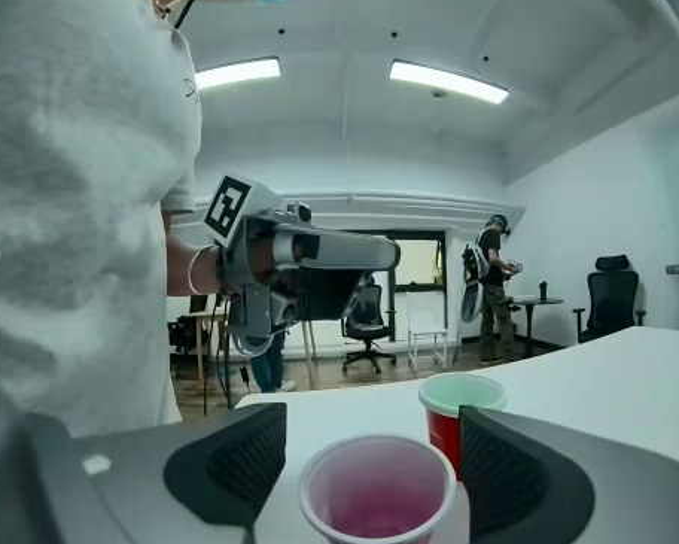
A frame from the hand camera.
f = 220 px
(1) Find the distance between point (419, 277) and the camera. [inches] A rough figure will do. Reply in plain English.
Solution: The estimated depth of point (419, 277) from the camera is 139 inches.
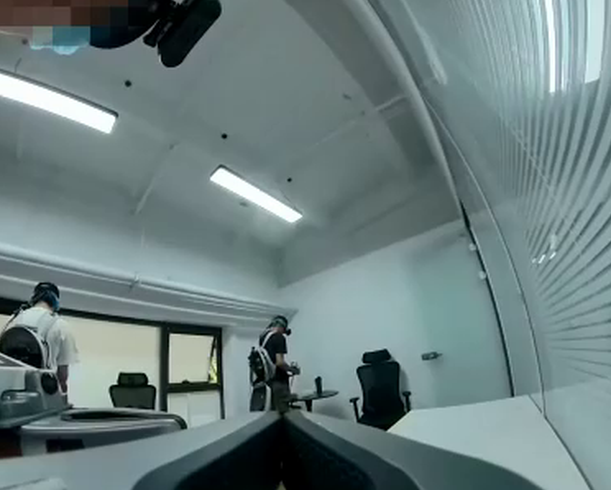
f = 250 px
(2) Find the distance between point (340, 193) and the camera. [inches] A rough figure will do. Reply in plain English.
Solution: The estimated depth of point (340, 193) from the camera is 156 inches.
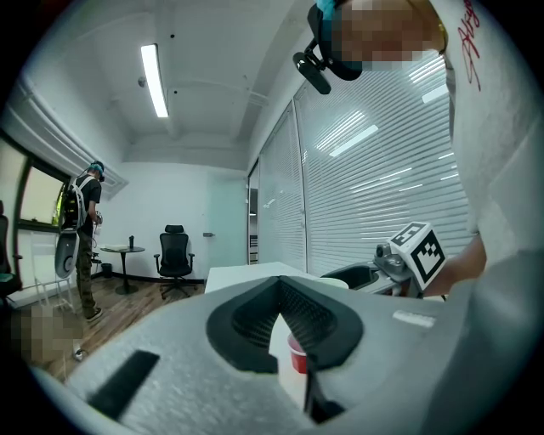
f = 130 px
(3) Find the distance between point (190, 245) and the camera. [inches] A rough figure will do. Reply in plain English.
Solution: The estimated depth of point (190, 245) from the camera is 90 inches.
